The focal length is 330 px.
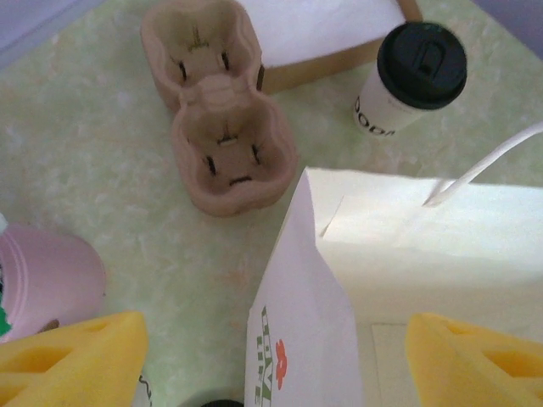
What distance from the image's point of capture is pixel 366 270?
0.217 metres

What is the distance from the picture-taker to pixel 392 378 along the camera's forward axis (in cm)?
35.6

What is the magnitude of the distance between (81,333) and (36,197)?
0.347m

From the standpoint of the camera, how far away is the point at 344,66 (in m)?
0.418

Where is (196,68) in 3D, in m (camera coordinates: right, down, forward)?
(-0.079, -0.142, 0.350)

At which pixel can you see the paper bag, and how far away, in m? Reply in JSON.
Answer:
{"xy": [399, 254], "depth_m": 0.193}

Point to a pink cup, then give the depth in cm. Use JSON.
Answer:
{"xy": [42, 284], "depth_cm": 22.6}

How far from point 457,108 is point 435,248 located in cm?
33.7

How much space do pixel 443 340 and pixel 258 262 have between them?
11.76 inches

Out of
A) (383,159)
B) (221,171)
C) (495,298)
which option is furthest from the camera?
(383,159)

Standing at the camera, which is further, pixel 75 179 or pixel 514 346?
pixel 75 179

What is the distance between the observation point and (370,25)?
413 millimetres

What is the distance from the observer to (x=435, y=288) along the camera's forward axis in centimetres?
24.2

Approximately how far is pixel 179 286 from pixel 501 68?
1.700ft

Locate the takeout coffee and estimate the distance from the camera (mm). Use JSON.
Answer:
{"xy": [413, 79], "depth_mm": 295}

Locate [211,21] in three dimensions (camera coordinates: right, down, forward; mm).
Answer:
(-61, -185, 336)

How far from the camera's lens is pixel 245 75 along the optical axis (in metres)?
0.317

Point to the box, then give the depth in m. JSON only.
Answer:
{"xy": [327, 66], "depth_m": 0.396}

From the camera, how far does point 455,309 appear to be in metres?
0.286

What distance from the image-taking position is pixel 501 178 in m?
0.427

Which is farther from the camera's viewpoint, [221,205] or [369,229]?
[221,205]
